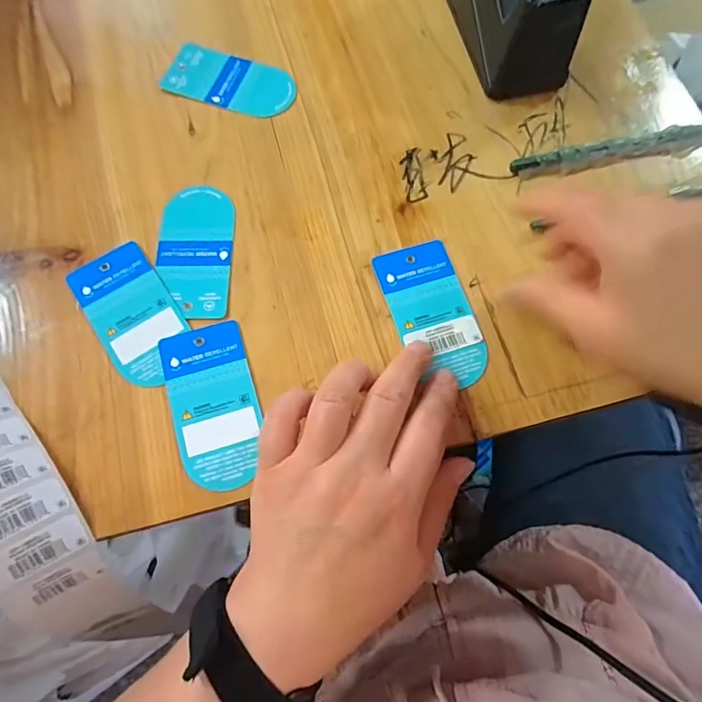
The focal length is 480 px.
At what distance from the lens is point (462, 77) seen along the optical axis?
0.354m

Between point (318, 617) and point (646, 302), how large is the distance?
0.662ft

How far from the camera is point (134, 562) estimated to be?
2.786 feet

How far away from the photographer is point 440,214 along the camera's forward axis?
1.031 ft

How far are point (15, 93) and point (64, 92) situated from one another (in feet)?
0.116

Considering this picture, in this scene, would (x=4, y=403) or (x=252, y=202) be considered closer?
(x=4, y=403)

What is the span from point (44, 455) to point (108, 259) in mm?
120

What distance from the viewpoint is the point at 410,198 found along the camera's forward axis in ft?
1.046

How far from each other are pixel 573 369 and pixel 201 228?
242 mm

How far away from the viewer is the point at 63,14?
0.364 meters

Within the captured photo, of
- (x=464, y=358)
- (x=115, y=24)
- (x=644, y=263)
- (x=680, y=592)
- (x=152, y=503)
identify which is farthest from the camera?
(x=680, y=592)

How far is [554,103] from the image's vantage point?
34.8 cm

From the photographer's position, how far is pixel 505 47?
0.321 m

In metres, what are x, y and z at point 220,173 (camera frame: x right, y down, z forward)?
(-0.087, -0.118, 0.323)

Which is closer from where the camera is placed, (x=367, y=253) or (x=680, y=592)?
(x=367, y=253)

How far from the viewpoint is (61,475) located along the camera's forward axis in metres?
0.255

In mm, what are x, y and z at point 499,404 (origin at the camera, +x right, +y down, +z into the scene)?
(84, 30, 274)

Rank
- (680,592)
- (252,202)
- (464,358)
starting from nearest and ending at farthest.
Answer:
1. (464,358)
2. (252,202)
3. (680,592)

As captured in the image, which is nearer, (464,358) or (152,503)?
(152,503)

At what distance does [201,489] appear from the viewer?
257 mm

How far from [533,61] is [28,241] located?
1.155ft

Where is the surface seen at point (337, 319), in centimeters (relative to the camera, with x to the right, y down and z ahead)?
(-0.8, -1.9, 29.0)

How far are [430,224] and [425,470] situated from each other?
16.1 cm
